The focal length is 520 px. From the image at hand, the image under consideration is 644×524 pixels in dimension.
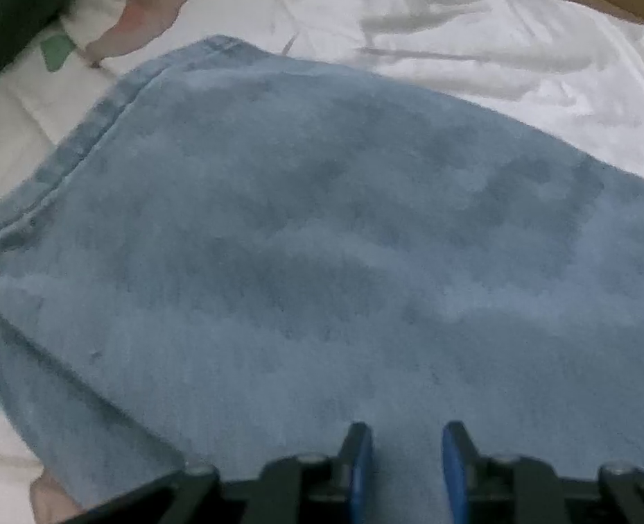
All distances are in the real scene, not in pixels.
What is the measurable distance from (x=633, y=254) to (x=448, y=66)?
18.3 cm

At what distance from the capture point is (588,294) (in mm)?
201

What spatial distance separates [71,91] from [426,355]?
28.8 cm

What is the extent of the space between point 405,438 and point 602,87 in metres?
0.315

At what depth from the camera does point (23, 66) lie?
1.086 ft

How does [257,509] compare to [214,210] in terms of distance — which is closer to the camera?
[257,509]

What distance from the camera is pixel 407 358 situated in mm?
181

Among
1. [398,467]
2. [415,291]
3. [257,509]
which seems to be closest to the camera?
[257,509]

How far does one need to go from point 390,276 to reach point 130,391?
0.349 ft

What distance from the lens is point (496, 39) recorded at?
1.153 ft

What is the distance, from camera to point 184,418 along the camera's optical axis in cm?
14.7

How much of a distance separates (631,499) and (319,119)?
7.74 inches

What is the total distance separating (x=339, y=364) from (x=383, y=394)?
0.74 inches

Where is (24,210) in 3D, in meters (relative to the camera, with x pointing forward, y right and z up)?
(0.176, -0.117, 0.022)

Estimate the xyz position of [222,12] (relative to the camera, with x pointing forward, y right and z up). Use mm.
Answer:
(336, -77, 180)

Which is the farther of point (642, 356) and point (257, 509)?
point (642, 356)

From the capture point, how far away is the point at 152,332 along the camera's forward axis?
6.58 inches

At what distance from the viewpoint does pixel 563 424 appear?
167 mm

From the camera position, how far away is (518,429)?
0.166 metres

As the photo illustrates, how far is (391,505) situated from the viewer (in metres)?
0.143

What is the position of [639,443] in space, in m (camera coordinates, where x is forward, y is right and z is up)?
(0.161, 0.121, -0.070)

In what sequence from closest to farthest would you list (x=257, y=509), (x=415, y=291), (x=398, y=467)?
(x=257, y=509), (x=398, y=467), (x=415, y=291)

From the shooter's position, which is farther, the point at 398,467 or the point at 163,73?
the point at 163,73
